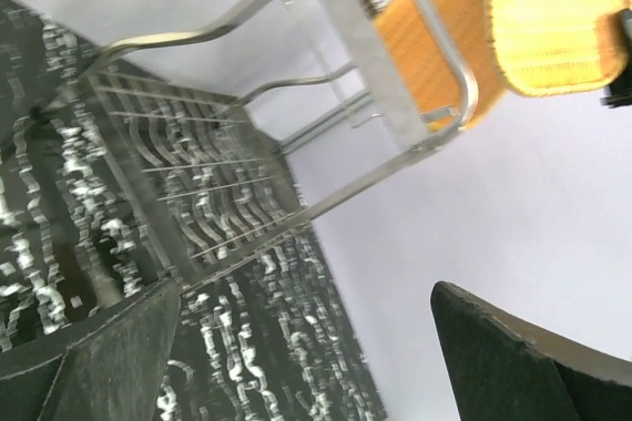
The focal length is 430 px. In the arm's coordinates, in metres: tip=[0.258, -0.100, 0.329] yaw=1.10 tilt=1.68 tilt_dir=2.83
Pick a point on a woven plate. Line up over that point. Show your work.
Woven plate: pixel (551, 8)
Going straight down, the gripper lands: left of the image
Gap right in the image ≈ 0.123 m
Gap up in the image ≈ 0.358 m
Image right, in the arm's axes = (cos(yaw), sin(yaw)) = (cos(1.10), sin(1.10)) = (0.454, 0.891)
Image up, in the arm's axes = (-sin(yaw), cos(yaw)) = (-0.891, 0.454)
Move = gap right * image right + gap up * image up = 0.123 * (0.454, 0.891) + 0.358 * (-0.891, 0.454) = (-0.263, 0.272) m
New position = tip + move = (0.258, -0.100) + (-0.263, 0.272) = (-0.005, 0.172) m
Length of the move = sqrt((-0.263)^2 + 0.272^2) = 0.378 m
Lined up before moving (within 0.02 m)? 0.378 >= 0.02, so no
